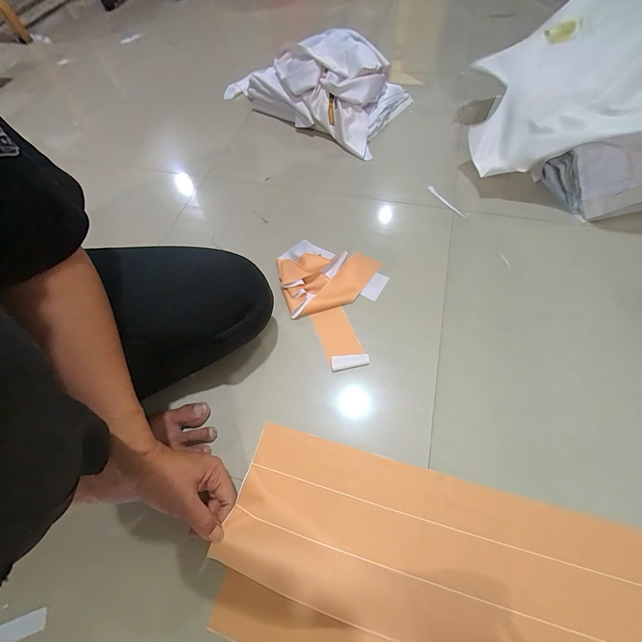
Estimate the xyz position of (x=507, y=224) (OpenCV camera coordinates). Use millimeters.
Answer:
(371, -192, 582)

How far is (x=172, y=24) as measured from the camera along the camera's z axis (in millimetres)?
1427

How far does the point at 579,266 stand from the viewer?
55.5cm

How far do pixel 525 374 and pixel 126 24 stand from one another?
2.28m

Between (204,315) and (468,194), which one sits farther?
(468,194)

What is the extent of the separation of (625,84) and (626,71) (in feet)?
0.10

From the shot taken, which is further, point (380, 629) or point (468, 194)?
point (468, 194)

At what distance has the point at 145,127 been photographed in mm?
1778

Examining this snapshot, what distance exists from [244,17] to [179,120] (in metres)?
0.67

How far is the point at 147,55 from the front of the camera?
1.55 meters

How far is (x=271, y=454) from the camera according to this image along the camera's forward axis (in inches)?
16.70

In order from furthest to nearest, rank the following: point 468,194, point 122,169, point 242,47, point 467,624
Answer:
point 122,169 → point 242,47 → point 468,194 → point 467,624

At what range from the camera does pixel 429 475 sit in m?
0.39

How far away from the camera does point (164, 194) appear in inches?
77.75

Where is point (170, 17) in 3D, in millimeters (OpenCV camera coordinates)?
(-724, -1456, 1409)

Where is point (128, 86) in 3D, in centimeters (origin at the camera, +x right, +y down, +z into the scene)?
(-109.6, -133.5, 166.8)

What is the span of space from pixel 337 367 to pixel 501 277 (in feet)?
1.30

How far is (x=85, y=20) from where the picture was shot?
147.5cm

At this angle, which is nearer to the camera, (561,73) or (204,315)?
(204,315)

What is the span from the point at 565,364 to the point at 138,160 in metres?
2.38

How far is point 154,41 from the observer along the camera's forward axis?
149.3 centimetres

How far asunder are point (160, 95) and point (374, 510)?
222.7 cm

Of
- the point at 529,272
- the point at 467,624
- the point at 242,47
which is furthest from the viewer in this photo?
the point at 242,47
